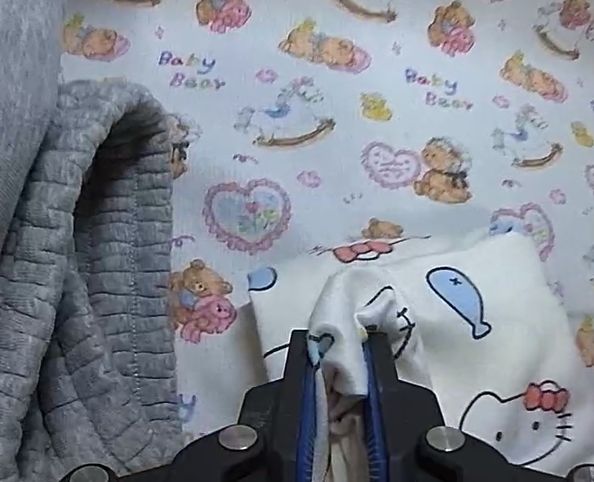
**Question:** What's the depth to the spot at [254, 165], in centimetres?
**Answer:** 20.8 centimetres

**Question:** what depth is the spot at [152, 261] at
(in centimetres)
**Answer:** 17.8 centimetres

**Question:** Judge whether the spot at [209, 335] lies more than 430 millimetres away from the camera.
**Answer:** no

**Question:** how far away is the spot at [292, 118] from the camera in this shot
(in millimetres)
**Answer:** 225 millimetres

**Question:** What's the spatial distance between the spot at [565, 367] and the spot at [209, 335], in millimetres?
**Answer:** 131 millimetres

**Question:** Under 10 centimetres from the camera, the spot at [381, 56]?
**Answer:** no

